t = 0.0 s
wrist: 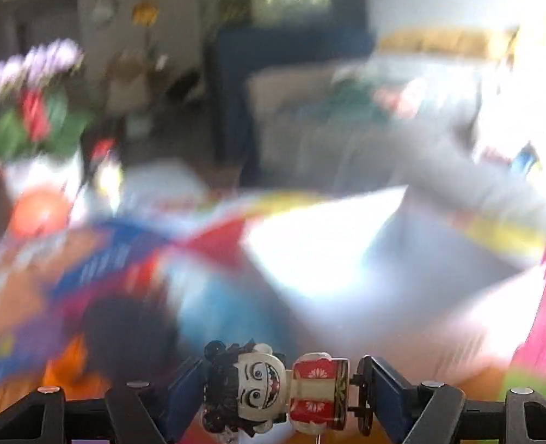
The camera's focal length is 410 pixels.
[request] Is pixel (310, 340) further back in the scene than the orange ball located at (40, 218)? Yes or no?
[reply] No.
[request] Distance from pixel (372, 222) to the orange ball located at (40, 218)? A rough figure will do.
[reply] 0.7 meters.
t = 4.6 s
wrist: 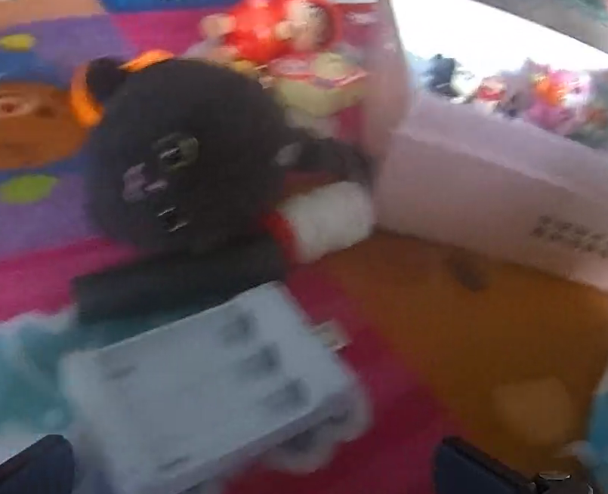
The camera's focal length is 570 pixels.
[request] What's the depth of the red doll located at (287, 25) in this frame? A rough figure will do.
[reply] 0.3 meters.
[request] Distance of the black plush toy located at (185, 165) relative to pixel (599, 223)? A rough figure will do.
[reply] 0.2 meters.
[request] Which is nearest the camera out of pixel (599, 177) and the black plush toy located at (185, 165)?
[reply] The black plush toy located at (185, 165).
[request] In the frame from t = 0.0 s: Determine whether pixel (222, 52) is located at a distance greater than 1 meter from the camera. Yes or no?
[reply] Yes.
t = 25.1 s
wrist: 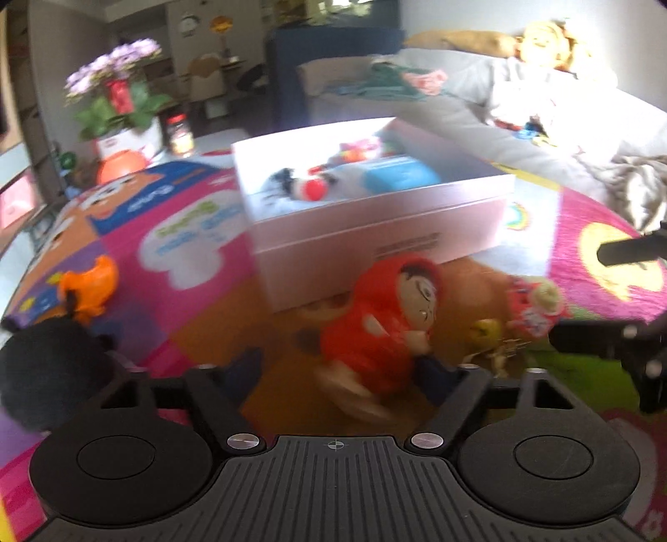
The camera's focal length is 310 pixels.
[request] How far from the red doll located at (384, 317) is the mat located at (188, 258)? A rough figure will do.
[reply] 0.2 meters.
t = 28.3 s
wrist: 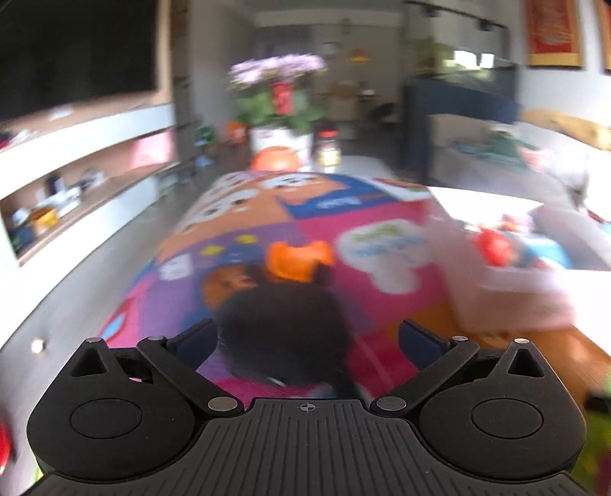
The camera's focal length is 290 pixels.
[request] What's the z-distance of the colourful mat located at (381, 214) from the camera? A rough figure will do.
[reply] 0.4 meters.
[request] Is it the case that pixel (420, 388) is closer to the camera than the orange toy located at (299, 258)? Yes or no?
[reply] Yes.
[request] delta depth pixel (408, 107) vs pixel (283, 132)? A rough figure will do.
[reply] 0.8 meters.
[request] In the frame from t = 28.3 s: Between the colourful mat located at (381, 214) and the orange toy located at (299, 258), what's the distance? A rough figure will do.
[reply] 0.2 meters.
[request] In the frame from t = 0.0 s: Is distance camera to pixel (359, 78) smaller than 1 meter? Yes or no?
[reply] No.
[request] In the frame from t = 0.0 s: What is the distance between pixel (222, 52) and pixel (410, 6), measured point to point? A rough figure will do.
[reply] 1.0 meters.
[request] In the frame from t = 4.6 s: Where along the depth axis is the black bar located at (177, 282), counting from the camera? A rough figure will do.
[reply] 0.2 meters.
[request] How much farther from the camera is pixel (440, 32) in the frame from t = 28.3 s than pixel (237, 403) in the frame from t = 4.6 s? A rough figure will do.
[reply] 2.2 meters.
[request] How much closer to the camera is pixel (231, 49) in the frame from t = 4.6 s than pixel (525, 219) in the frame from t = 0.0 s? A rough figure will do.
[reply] 0.4 meters.
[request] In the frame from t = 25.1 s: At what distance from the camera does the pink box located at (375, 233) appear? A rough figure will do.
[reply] 0.2 meters.
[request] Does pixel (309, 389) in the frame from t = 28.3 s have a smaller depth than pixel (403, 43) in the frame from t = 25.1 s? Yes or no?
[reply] Yes.
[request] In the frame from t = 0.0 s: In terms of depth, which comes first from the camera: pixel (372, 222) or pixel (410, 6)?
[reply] Pixel (372, 222).
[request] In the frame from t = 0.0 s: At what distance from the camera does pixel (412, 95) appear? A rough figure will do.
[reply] 1.6 meters.
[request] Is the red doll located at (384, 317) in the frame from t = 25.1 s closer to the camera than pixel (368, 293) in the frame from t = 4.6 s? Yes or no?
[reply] Yes.
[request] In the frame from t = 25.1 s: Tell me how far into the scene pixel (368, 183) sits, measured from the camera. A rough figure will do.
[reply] 0.3 meters.
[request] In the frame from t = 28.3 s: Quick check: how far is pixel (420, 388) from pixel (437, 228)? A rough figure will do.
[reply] 0.3 meters.
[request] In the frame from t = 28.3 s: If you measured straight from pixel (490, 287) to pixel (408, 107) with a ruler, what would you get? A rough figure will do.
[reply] 2.1 meters.
